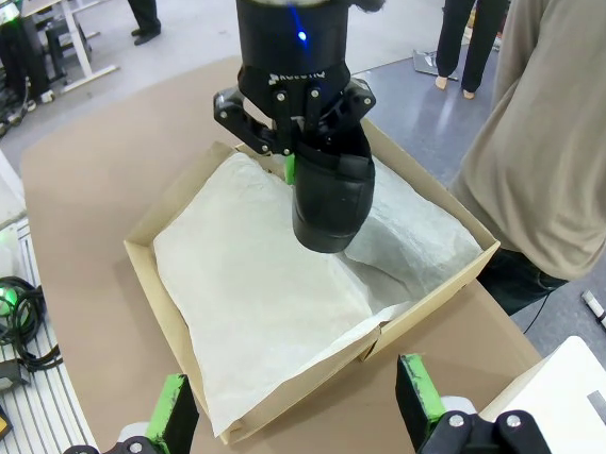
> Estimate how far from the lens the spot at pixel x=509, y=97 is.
472 mm.
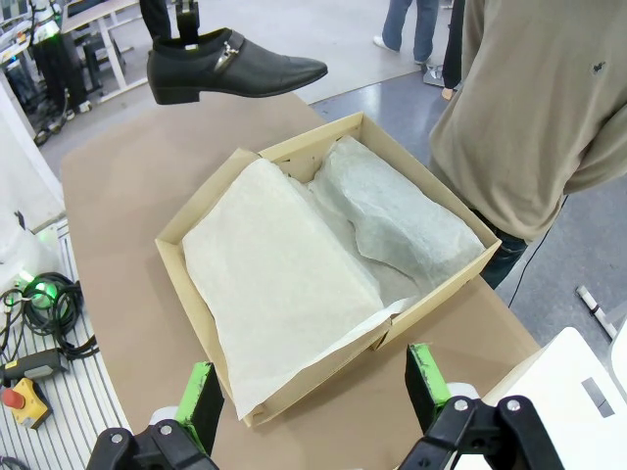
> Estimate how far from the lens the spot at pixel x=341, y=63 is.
2247 mm.
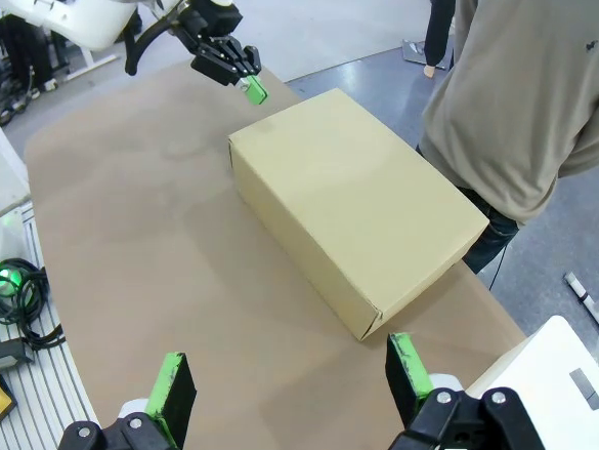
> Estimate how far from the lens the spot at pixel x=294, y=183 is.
480 mm.
